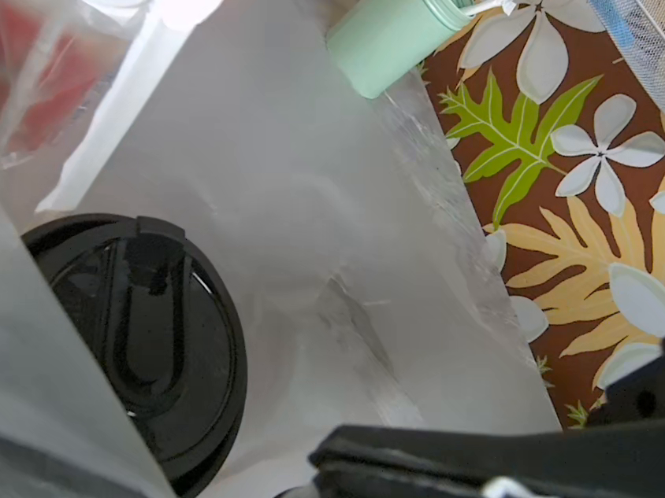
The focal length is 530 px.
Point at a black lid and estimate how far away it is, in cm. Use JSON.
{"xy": [139, 289], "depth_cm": 16.0}
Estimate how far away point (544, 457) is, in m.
0.099
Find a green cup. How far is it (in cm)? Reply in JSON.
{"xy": [406, 17], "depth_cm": 60.8}
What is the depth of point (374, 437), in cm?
10.2
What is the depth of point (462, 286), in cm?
68.3
